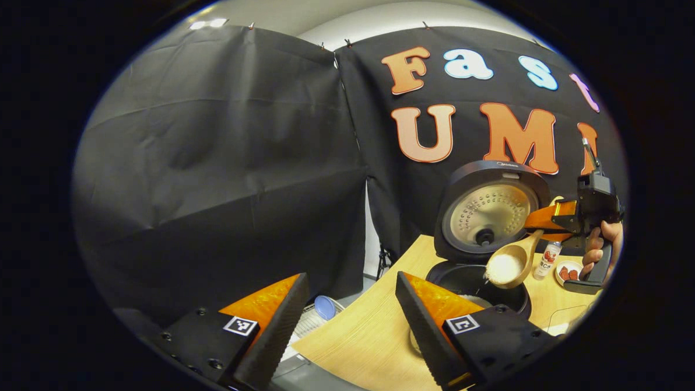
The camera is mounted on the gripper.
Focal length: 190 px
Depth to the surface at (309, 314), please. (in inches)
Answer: 43.8 inches.
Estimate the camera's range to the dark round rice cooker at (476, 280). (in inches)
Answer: 12.6 inches.
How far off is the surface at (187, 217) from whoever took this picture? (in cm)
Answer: 38.2 centimetres.
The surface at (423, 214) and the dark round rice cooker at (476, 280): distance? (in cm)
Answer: 68.2 centimetres.
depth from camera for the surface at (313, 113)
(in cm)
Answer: 82.9 centimetres.
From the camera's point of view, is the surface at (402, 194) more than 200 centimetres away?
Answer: No.
